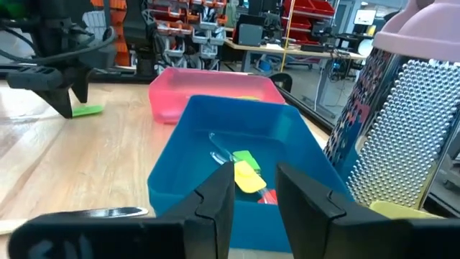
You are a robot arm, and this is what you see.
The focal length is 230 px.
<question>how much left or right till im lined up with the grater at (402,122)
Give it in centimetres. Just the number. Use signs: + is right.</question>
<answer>+15.1</answer>
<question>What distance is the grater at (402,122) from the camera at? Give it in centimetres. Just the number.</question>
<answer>21.8</answer>
